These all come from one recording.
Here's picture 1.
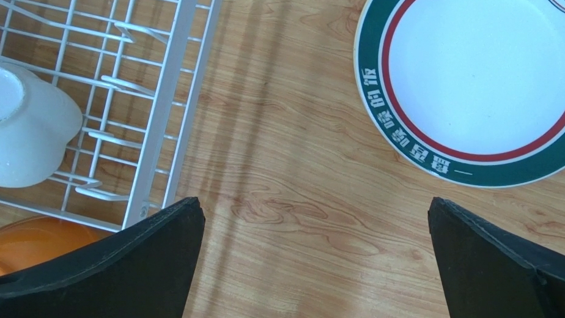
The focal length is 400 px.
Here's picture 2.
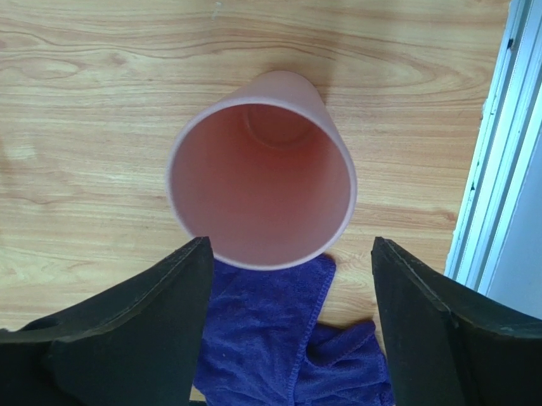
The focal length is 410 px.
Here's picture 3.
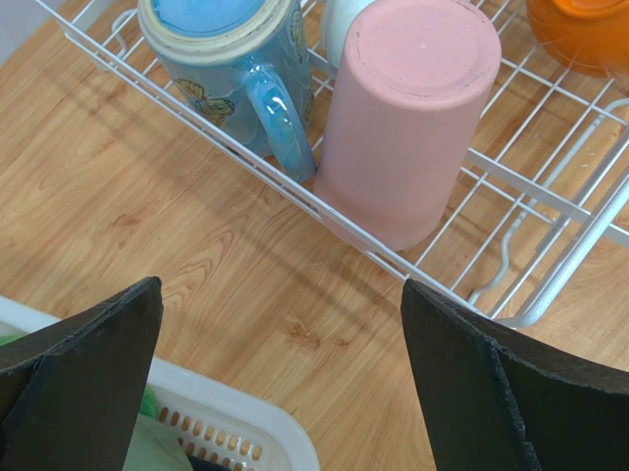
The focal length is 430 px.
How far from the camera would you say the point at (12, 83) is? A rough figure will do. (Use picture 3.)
413mm
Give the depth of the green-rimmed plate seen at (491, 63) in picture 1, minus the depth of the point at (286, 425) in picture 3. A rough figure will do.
96mm
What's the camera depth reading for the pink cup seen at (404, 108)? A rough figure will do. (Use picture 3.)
166mm
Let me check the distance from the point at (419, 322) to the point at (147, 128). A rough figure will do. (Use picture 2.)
273mm
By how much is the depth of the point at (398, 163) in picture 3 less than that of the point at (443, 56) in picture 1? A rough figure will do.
117mm
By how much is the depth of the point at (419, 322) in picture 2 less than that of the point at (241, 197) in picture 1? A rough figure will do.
257mm
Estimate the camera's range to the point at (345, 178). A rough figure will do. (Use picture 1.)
332mm
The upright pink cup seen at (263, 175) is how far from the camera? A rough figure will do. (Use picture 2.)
272mm
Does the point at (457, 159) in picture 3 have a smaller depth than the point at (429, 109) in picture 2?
yes
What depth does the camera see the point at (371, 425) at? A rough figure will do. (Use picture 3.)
301mm
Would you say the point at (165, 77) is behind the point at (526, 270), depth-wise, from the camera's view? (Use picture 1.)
yes
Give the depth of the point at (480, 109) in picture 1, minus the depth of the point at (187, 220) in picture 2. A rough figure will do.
100mm
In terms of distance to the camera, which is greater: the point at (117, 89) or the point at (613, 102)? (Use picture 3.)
the point at (117, 89)
